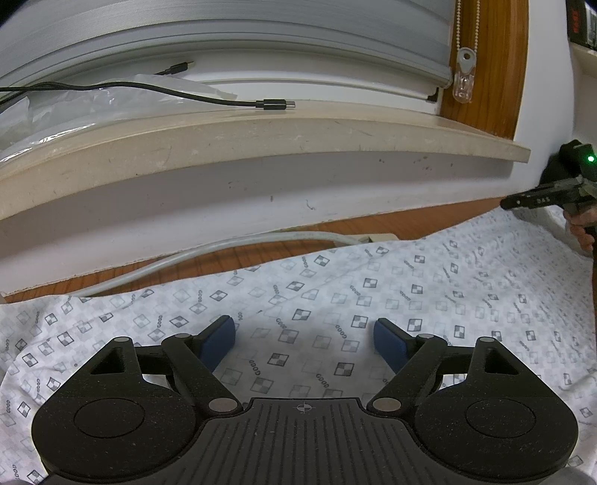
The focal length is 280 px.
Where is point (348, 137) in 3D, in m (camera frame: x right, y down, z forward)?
(0.031, -0.083, 0.193)

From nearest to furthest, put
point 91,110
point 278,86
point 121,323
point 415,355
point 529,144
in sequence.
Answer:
point 415,355, point 121,323, point 91,110, point 278,86, point 529,144

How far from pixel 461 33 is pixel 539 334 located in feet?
1.36

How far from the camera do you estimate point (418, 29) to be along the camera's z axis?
0.27 meters

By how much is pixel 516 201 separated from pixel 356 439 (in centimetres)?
43.5

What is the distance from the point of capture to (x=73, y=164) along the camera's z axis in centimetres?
11.6

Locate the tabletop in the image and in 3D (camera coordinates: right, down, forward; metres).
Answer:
[392, 224], at (0.091, -0.029, 0.288)

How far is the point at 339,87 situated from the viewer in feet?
0.98

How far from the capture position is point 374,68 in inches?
11.69

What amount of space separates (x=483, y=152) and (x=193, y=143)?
1.049 ft

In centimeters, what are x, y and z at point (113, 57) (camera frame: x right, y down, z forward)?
(-17.8, -17.9, 16.5)

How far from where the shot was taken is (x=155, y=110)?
0.588 feet

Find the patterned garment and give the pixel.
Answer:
[372,298]

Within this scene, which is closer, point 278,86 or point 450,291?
point 450,291

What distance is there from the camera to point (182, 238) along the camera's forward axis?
220 millimetres

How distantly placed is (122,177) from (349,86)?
282 mm

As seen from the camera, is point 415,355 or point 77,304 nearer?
point 415,355

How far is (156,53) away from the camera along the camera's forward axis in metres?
0.19

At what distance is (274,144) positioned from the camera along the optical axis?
0.17 m
